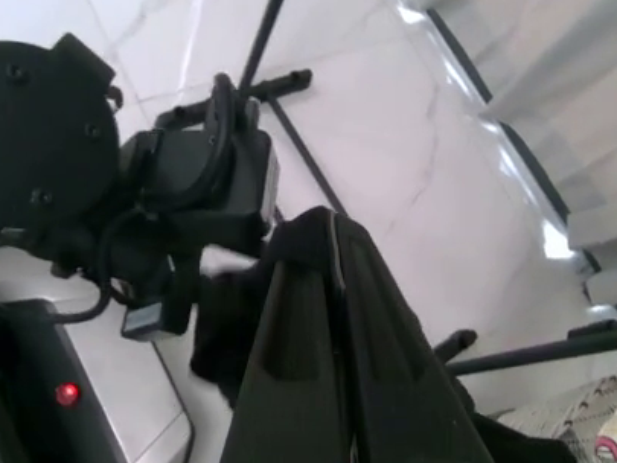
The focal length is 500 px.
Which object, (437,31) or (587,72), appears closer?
(587,72)

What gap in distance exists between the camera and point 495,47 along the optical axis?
1.380 metres

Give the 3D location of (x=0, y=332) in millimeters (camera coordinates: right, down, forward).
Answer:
(-383, 126, 590)

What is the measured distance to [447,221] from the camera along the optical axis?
1231 mm

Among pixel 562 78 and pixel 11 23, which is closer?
pixel 11 23

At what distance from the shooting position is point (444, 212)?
1.239 metres

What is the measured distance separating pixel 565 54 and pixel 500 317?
641 mm

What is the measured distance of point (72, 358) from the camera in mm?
611

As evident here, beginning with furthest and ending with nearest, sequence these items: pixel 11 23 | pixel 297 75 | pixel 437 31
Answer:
1. pixel 437 31
2. pixel 297 75
3. pixel 11 23

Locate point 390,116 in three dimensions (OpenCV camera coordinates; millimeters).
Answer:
(209, -295, 1293)

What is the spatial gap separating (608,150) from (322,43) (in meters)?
0.761

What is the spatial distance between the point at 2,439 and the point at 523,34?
1.406 meters

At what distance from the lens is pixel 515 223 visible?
130.8 cm

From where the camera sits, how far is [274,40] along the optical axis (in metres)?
1.256

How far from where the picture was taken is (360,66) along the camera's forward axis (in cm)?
132.0

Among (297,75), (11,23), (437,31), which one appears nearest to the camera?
(11,23)

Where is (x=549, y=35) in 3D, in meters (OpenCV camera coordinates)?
(0.596, -0.486, 1.266)

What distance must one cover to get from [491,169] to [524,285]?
31.9 centimetres

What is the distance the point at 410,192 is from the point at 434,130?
0.219m

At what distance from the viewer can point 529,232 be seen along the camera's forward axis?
1314 millimetres

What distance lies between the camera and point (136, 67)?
1.078 metres

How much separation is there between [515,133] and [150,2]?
1.005m
